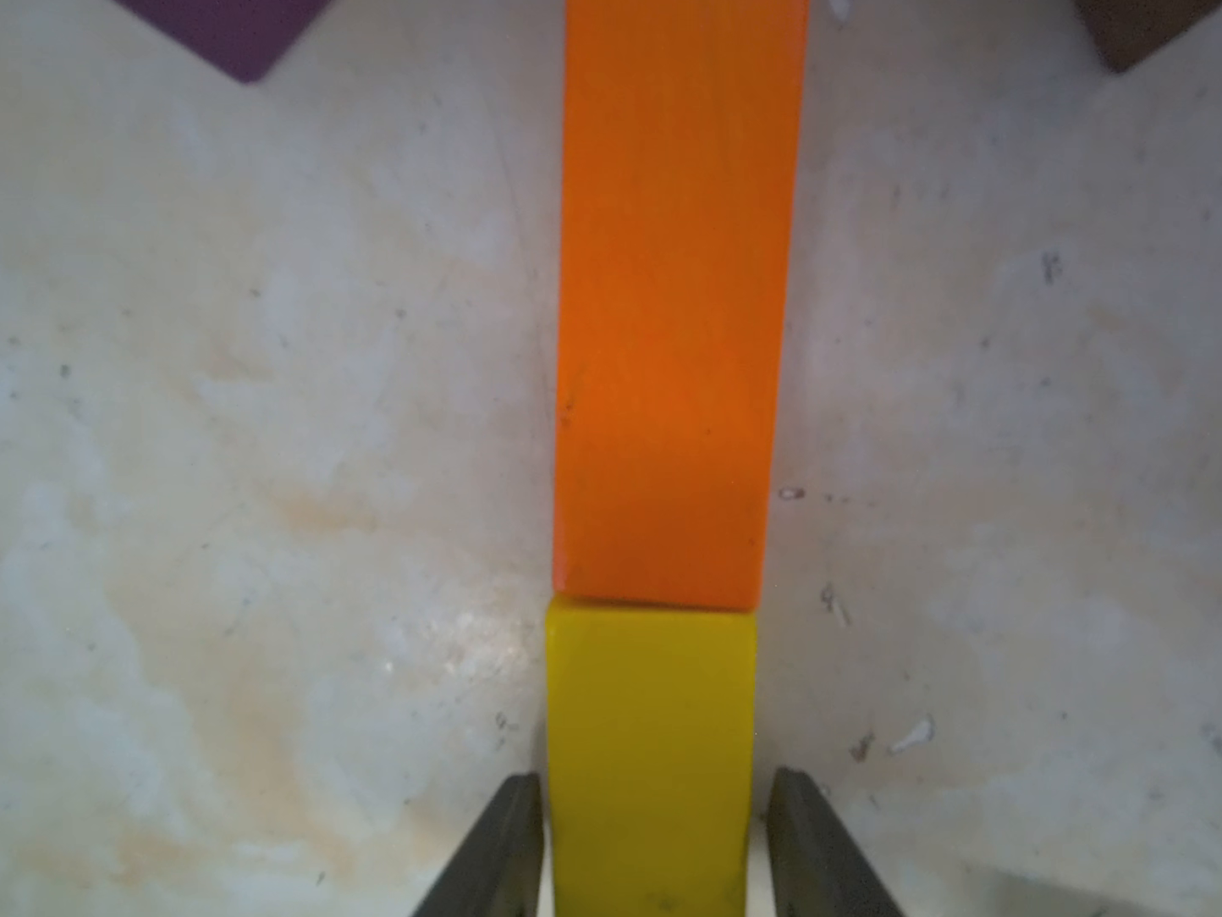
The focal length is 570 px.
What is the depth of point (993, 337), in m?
0.084
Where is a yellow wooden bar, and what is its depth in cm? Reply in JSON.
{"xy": [652, 672], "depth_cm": 7.8}
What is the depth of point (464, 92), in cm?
8.2
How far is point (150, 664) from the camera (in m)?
0.100
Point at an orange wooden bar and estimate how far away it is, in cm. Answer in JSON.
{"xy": [685, 9], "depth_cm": 6.7}
